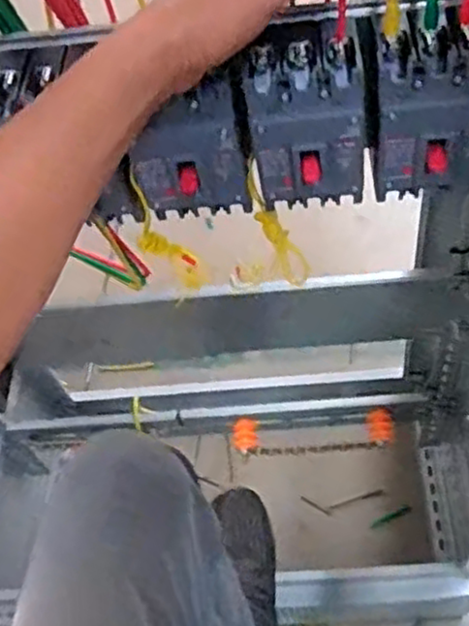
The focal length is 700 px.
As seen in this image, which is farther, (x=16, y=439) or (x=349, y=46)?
(x=16, y=439)

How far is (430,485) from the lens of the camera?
3.881 ft

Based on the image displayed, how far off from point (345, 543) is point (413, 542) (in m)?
0.112

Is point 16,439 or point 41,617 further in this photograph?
point 16,439

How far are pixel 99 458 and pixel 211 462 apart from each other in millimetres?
740

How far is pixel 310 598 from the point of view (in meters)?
0.968

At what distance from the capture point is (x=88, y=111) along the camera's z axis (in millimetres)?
344

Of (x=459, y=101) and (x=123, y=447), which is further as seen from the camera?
(x=123, y=447)

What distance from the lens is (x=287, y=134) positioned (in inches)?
17.59

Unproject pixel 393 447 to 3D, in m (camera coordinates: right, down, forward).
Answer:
(0.271, 0.226, 1.201)

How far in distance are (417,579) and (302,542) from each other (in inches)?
11.76

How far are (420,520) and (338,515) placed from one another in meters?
0.136

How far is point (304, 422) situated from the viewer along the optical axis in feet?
3.425

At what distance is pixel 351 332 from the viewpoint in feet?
3.028

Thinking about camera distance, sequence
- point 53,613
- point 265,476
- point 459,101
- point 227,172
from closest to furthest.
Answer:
1. point 459,101
2. point 227,172
3. point 53,613
4. point 265,476

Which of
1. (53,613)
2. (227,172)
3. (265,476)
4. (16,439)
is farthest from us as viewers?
(265,476)

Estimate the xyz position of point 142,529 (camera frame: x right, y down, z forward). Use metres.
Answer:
(-0.065, 0.156, 0.533)

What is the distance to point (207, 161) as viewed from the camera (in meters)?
0.463

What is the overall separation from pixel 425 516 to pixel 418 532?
28mm

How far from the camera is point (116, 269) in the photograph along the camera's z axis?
0.797 meters

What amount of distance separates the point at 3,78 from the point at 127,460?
28.6 centimetres

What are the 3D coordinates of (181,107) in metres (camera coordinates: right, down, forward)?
(-0.034, -0.133, 0.446)

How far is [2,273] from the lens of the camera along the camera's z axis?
336 millimetres
